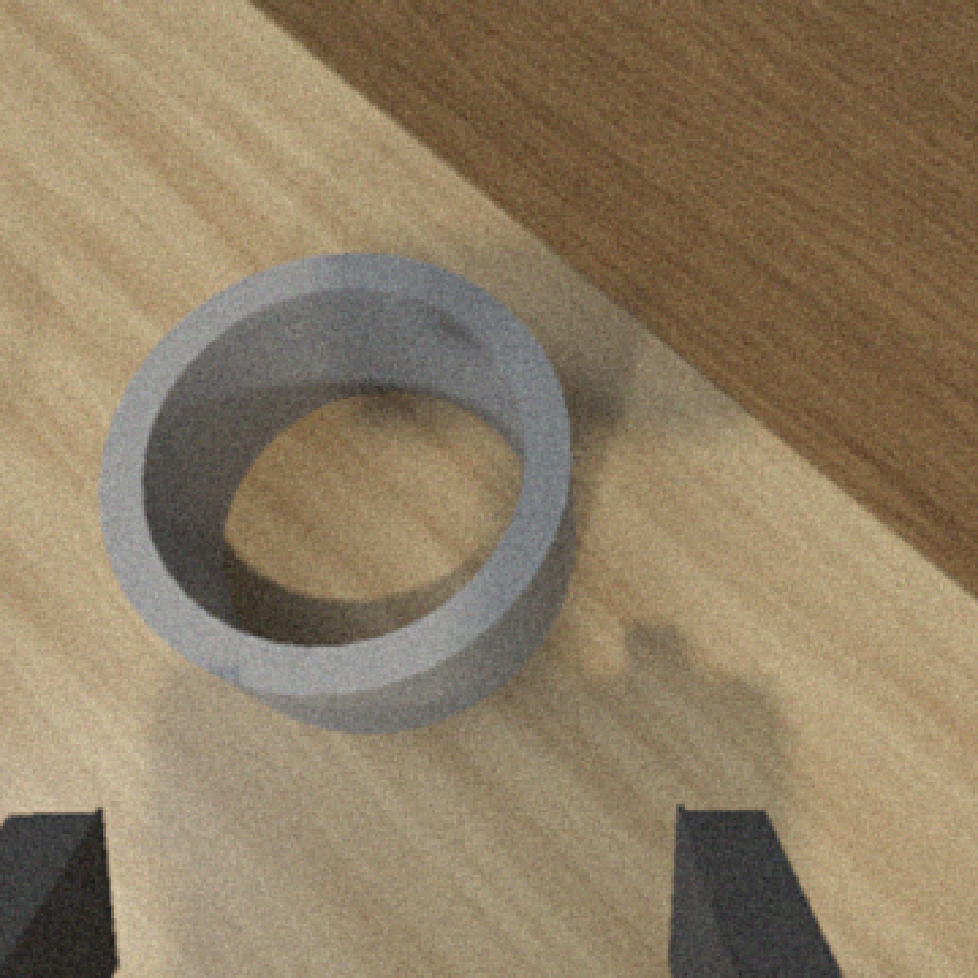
What does the arm have to do, in the gripper's frame, to bring its fingertips to the roll of tape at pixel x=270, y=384 (m)? -> Left 0.039 m, up 0.037 m, forward 0.136 m
Which side of the fingers is the spot at pixel x=914, y=672 on, and how far over (m)? -> Right 0.104 m
What about the spot at pixel x=349, y=582, within 0.06 m of the jaw tips? -> Nope
Please report the left/right offset of the spot at pixel x=710, y=585 from the gripper. Give it in m. -> Right 0.062 m
